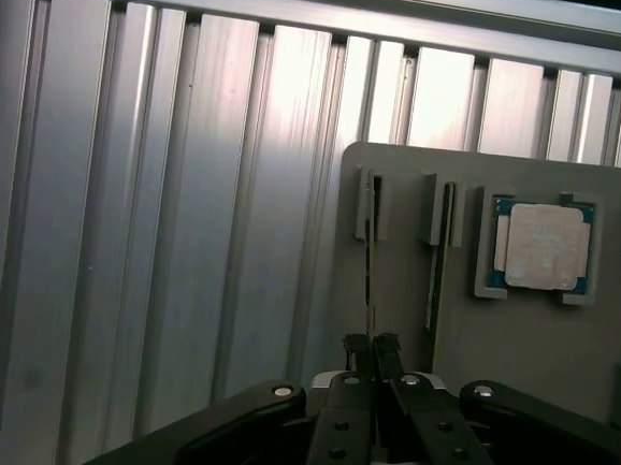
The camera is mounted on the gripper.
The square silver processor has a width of 48 mm.
